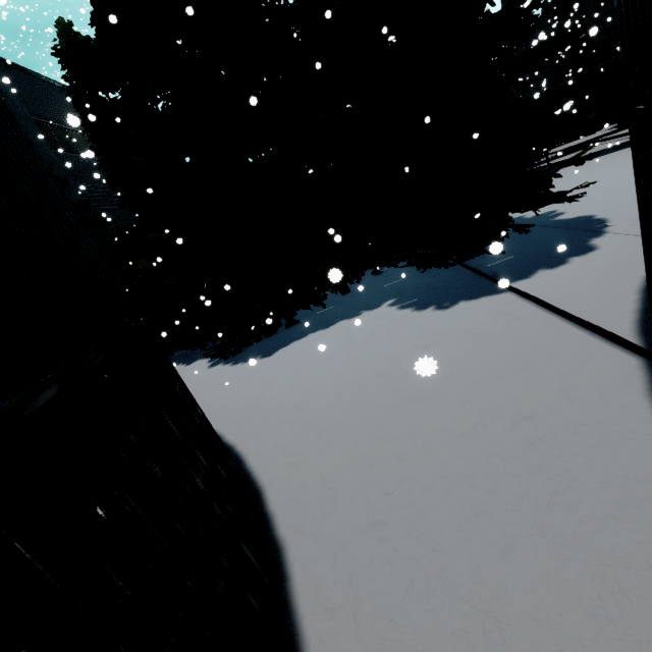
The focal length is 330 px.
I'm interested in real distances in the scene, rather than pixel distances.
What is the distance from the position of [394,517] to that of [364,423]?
166cm

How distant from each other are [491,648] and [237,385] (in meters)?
7.19

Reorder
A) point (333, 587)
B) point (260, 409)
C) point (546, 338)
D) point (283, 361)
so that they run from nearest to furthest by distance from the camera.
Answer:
point (333, 587) < point (546, 338) < point (260, 409) < point (283, 361)

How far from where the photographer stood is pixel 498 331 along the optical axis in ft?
18.5

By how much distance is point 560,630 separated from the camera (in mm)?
2109

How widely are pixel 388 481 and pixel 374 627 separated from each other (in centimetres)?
137

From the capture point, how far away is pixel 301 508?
3.89 m

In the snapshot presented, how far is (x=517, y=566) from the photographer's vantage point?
2.50m

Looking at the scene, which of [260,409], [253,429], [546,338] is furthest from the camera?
[260,409]

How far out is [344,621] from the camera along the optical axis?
265 centimetres

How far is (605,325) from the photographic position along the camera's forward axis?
438 cm

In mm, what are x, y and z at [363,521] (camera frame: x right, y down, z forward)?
(388, 2035, 3400)

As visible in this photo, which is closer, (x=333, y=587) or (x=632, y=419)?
(x=333, y=587)

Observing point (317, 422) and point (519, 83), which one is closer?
point (317, 422)

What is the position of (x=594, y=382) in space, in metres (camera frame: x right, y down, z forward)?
(3.12, 0.66, 3.79)

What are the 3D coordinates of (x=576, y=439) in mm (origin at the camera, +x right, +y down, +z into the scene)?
(2490, 1131, 3246)

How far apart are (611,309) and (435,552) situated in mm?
4233

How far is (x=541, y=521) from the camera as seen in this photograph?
8.90 ft

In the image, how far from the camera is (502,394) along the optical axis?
4230 millimetres

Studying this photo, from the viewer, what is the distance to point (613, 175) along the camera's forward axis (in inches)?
492

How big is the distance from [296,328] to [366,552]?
27.3ft

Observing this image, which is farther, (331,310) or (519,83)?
(331,310)

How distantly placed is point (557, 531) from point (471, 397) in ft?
6.35
